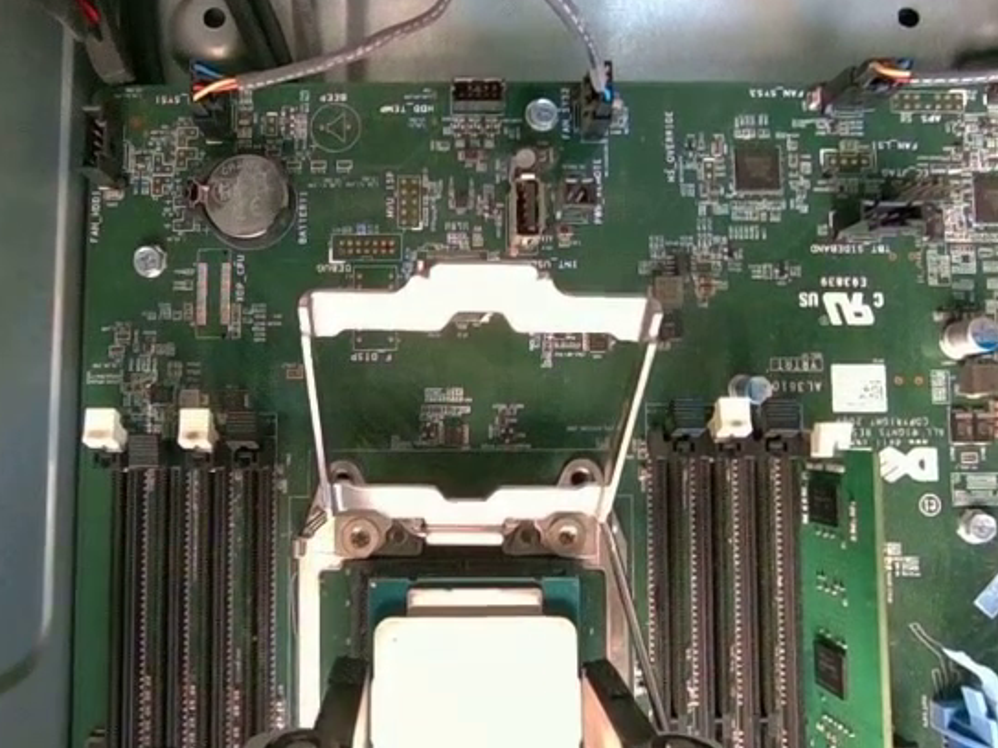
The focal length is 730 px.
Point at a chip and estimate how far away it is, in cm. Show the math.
Location: (756, 158)
Edges: (758, 142), (758, 192)
Size in pixels = 192 - 142 = 50 px
Actual size ~ 1.2 cm
Distance = focal length * actual size / size in pixels = 730 * 1.2 / 50 = 17.5 cm
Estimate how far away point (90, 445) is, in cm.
15.4
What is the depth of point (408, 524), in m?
0.163
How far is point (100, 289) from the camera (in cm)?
17.4
